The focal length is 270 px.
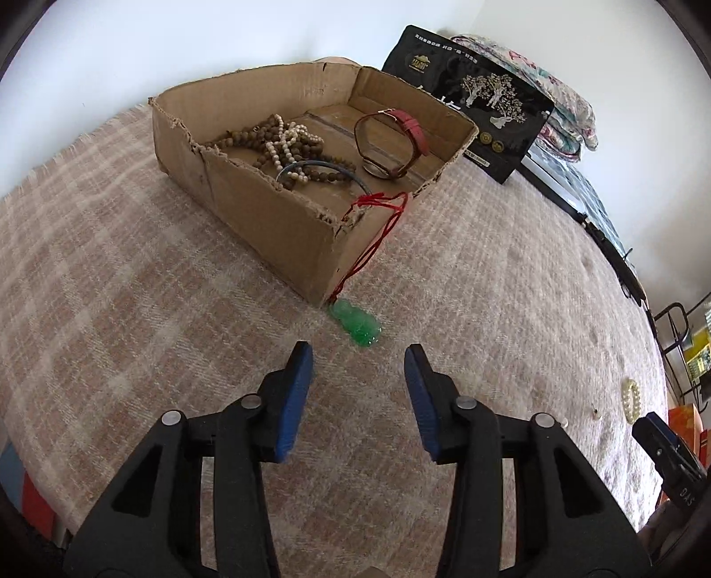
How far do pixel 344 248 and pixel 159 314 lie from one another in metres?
0.099

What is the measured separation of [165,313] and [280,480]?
95 mm

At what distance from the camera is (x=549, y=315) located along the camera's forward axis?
7.64 inches

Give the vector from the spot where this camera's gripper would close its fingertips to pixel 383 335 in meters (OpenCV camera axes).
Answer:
(0.015, -0.006, 0.012)

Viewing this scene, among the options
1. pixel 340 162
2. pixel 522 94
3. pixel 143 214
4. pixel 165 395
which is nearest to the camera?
pixel 165 395

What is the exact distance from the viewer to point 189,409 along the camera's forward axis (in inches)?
3.66

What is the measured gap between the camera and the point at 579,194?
66.4 centimetres

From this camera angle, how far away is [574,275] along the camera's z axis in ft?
0.844

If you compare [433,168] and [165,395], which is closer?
[165,395]

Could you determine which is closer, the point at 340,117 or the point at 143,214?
the point at 143,214

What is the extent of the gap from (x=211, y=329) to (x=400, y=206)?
102 millimetres

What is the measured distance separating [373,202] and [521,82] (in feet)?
1.103

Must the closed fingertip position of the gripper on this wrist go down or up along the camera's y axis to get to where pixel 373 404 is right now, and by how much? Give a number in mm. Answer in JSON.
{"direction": "down", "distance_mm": 24}

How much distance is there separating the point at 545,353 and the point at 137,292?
0.272 m

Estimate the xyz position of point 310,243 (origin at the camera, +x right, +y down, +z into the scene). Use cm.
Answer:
(-1.7, -1.4, 10.2)

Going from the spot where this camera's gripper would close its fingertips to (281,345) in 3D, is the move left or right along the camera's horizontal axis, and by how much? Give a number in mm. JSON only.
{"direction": "left", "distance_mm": 35}

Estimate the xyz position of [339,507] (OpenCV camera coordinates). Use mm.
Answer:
(-7, 98, 87)

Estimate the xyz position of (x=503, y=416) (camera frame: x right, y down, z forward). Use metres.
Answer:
(0.048, 0.045, 0.072)

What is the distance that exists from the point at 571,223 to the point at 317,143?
44.4 cm

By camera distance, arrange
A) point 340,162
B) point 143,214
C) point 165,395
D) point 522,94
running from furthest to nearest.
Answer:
point 522,94
point 340,162
point 143,214
point 165,395

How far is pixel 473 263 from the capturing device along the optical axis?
197mm

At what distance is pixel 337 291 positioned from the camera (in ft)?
0.468

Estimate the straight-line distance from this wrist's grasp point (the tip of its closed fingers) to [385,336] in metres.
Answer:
0.020

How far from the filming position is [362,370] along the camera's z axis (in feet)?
0.422

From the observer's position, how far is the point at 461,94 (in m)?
0.289

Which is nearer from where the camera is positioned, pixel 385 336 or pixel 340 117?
pixel 385 336

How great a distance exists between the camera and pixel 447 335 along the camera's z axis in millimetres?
153
